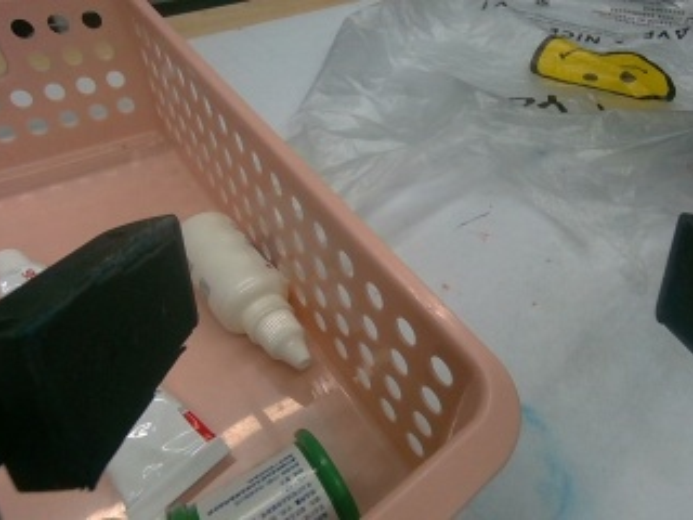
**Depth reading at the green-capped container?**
approximately 132 millimeters

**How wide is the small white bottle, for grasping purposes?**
approximately 29 millimeters

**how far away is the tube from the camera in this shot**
approximately 161 millimeters

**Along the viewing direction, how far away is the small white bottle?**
approximately 183 millimeters

